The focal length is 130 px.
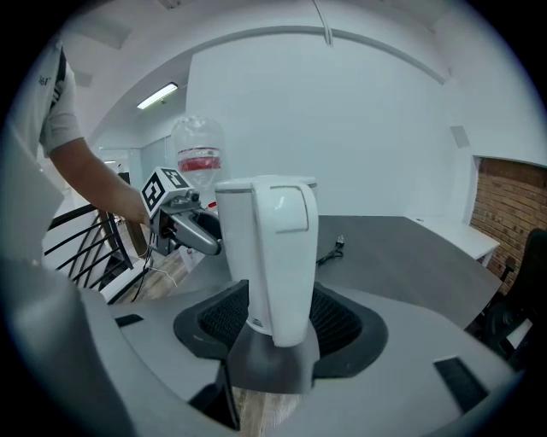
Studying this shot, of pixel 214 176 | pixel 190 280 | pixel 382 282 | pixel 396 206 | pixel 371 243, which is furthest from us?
pixel 396 206

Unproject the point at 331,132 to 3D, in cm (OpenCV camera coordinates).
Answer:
(32.5, -52.2, 64.8)

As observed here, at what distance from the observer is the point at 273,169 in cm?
76.1

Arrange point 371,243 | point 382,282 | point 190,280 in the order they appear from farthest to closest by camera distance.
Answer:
point 371,243 → point 190,280 → point 382,282

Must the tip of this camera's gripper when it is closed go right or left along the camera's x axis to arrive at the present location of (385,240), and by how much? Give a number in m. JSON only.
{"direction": "right", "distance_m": 0.502}

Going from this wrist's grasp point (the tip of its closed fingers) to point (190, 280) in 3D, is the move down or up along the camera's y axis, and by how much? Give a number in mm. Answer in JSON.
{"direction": "down", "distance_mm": 124}

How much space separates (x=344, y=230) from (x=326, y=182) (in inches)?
12.90

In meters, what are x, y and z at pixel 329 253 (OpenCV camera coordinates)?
(0.187, 0.119, 0.429)

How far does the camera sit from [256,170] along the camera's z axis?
771 millimetres

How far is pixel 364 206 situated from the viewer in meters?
0.79

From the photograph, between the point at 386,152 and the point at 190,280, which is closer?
the point at 190,280

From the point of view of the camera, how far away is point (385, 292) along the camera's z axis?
0.24 m

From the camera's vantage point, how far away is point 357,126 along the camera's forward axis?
0.61m

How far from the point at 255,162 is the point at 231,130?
271 mm

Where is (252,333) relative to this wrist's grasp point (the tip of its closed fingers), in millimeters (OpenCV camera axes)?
(-38, 157, 82)

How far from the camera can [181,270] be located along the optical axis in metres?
1.34

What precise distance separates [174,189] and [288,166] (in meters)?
0.67

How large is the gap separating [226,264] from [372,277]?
17.42 inches

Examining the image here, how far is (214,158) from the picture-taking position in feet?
1.73

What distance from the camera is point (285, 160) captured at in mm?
734

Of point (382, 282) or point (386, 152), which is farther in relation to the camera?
point (386, 152)

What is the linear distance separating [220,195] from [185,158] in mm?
553

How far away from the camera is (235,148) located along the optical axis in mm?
729

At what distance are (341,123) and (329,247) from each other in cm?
73.0

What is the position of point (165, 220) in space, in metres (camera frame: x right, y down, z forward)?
(-0.200, 0.002, 0.187)

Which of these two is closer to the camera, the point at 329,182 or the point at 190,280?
the point at 190,280

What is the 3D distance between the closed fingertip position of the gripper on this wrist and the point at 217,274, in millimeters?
310
